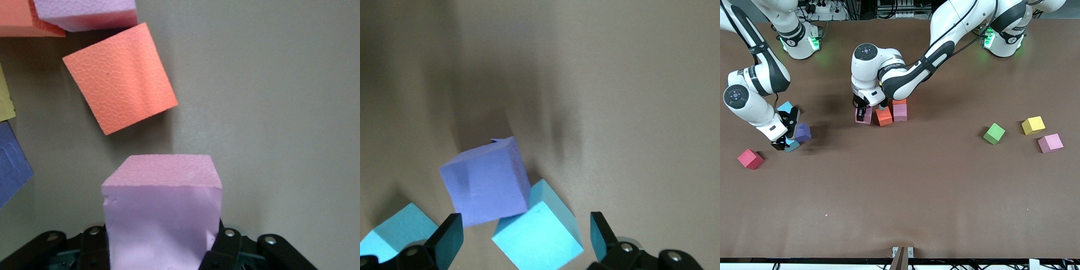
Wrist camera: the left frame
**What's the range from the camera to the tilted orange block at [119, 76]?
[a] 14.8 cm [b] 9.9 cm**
a

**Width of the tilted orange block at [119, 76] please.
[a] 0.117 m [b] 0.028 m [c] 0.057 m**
c

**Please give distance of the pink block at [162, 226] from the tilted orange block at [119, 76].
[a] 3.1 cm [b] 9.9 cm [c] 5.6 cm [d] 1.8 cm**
b

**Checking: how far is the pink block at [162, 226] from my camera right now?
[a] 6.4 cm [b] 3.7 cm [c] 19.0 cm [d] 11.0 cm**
d

